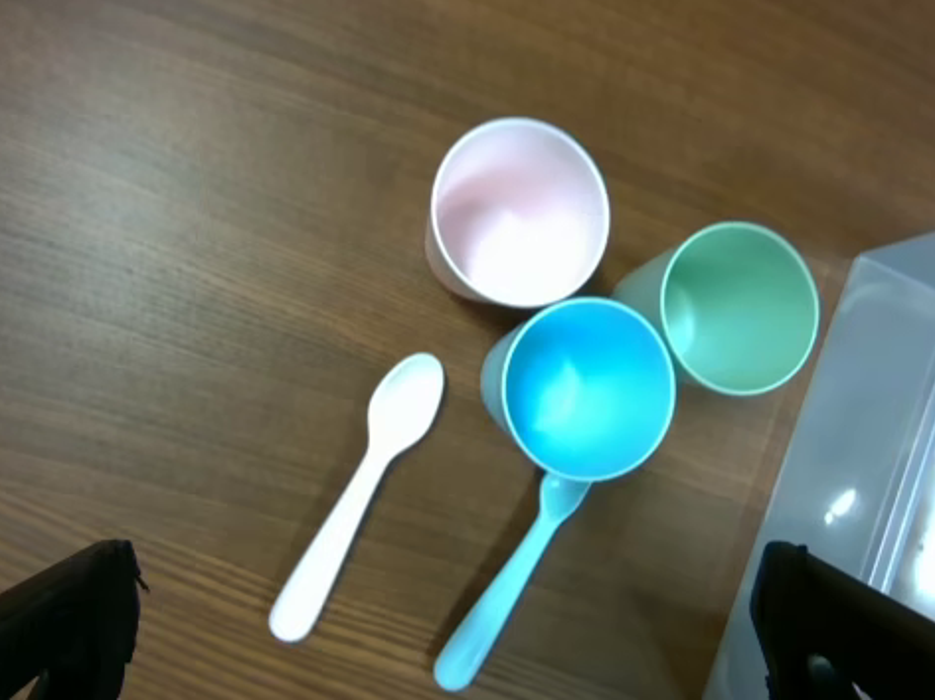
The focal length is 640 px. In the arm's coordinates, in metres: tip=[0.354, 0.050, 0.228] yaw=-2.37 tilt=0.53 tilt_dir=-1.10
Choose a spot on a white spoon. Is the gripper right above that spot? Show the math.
White spoon: at (402, 402)
Spot straight below the gripper: (369, 433)
Offset right in the picture: about 0.017 m
Offset up in the picture: about 0.016 m
Picture right, in the arm's axes = (cos(yaw), sin(yaw)) = (cos(-2.37), sin(-2.37)) = (-0.717, -0.697)
Picture up, in the arm's axes = (-sin(yaw), cos(yaw)) = (0.697, -0.717)
Move = offset right * picture right + offset up * picture up = 0.017 * (-0.717, -0.697) + 0.016 * (0.697, -0.717) = (-0.001, -0.023) m
Target = tip + move = (0.354, 0.050) + (-0.001, -0.023) = (0.353, 0.027) m
Length of the move = sqrt((-0.001)^2 + (-0.023)^2) = 0.023 m
Lined up (within 0.02 m)? 0.023 >= 0.02, so no
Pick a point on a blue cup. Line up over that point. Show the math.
Blue cup: at (578, 382)
Spot straight below the gripper: (369, 433)
Offset right in the picture: about 0.109 m
Offset up in the picture: about 0.026 m
Picture right, in the arm's axes = (cos(yaw), sin(yaw)) = (cos(-2.37), sin(-2.37)) = (-0.717, -0.697)
Picture up, in the arm's axes = (-sin(yaw), cos(yaw)) = (0.697, -0.717)
Move = offset right * picture right + offset up * picture up = 0.109 * (-0.717, -0.697) + 0.026 * (0.697, -0.717) = (-0.060, -0.095) m
Target = tip + move = (0.354, 0.050) + (-0.060, -0.095) = (0.294, -0.045) m
Length of the move = sqrt((-0.060)^2 + (-0.095)^2) = 0.112 m
Already lined up (within 0.02 m)? 0.112 >= 0.02, so no
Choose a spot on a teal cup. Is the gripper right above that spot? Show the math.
Teal cup: at (722, 293)
Spot straight below the gripper: (369, 433)
Offset right in the picture: about 0.184 m
Offset up in the picture: about 0.074 m
Picture right, in the arm's axes = (cos(yaw), sin(yaw)) = (cos(-2.37), sin(-2.37)) = (-0.717, -0.697)
Picture up, in the arm's axes = (-sin(yaw), cos(yaw)) = (0.697, -0.717)
Move = offset right * picture right + offset up * picture up = 0.184 * (-0.717, -0.697) + 0.074 * (0.697, -0.717) = (-0.080, -0.181) m
Target = tip + move = (0.354, 0.050) + (-0.080, -0.181) = (0.274, -0.131) m
Length of the move = sqrt((-0.080)^2 + (-0.181)^2) = 0.198 m
Lined up (within 0.02 m)? 0.198 >= 0.02, so no
